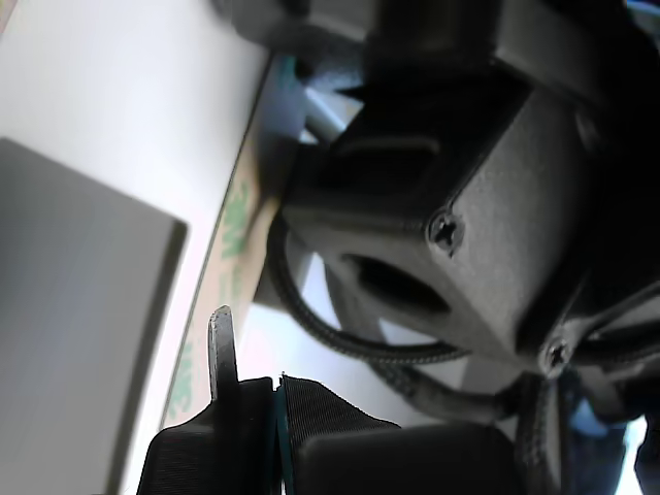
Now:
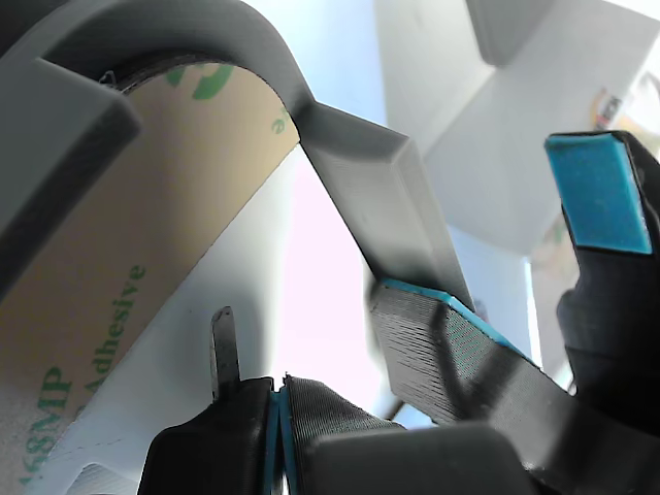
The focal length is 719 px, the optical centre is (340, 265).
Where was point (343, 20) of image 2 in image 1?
out of view
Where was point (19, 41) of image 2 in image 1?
out of view
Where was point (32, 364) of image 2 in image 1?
out of view
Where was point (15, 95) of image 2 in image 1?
out of view
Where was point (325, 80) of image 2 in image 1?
out of view
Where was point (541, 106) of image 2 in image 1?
out of view
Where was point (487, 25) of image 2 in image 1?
out of view
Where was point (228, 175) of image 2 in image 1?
out of view
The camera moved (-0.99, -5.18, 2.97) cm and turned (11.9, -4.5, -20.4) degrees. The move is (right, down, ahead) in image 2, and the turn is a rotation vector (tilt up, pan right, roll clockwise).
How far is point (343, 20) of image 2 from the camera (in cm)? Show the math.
In image 1: out of view, so can't triangulate
Estimated depth ≈ 25.3 cm
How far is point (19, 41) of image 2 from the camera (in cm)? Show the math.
In image 1: out of view, so can't triangulate
Estimated depth ≈ 8.2 cm
